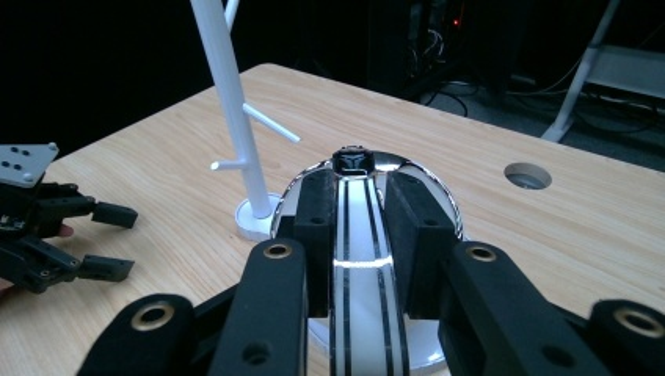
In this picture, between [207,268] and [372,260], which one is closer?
[372,260]

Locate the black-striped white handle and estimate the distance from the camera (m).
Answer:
(356,259), 0.083 m

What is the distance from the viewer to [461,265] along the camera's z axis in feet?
0.22

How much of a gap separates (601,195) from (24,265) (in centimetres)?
53.8

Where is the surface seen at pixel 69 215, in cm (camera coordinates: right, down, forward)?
(-26.0, 2.8, 33.5)

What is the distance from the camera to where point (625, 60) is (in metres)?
1.27

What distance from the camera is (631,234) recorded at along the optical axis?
0.32 m

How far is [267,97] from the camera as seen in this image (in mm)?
593

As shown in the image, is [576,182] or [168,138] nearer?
[576,182]

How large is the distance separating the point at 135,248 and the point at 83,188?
0.16 metres

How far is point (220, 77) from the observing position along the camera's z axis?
25.7 cm

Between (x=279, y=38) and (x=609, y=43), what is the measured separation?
4.133 feet

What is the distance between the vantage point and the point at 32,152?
0.900 ft

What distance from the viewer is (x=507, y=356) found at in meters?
0.05

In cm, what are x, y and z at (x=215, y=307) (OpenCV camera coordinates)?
(-2.3, 2.4, 6.7)

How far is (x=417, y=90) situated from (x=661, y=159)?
1.04 m

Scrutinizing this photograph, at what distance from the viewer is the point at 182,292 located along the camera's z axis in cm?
30.9

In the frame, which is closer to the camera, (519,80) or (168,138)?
(168,138)

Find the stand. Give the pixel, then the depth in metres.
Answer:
(237, 118), 0.280 metres
